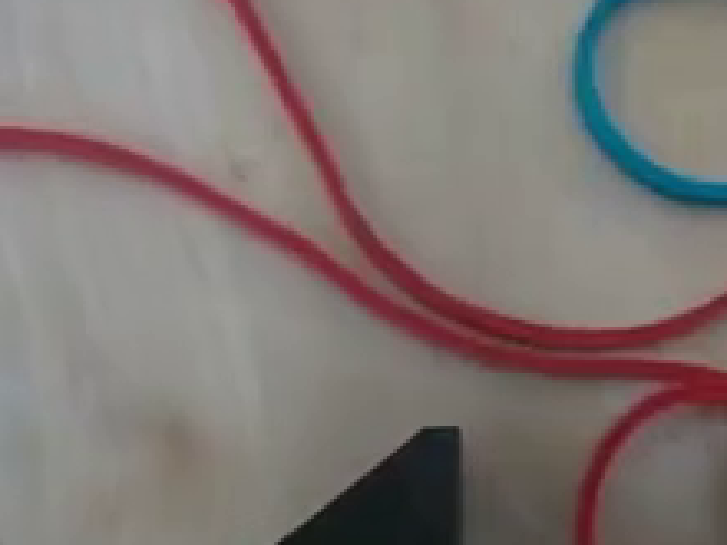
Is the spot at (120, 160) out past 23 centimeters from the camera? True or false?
false
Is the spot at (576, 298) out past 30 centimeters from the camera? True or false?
false
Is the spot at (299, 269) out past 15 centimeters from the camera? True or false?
false
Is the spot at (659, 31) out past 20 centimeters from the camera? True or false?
false
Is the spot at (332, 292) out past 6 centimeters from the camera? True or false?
true
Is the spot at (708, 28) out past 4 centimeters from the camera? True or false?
true
